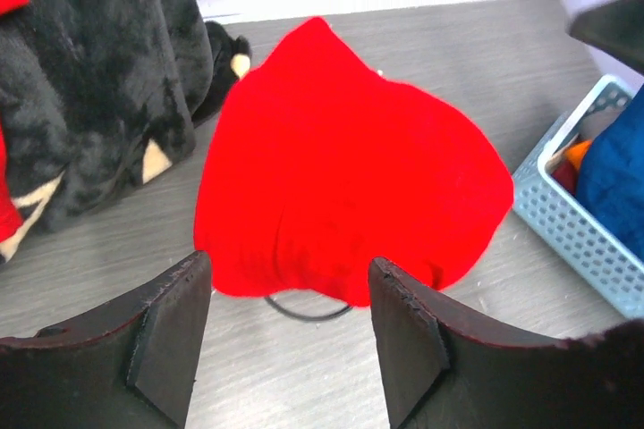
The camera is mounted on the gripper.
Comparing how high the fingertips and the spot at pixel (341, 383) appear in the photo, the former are higher.
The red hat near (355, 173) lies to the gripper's right.
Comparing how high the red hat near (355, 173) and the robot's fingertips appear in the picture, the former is higher.
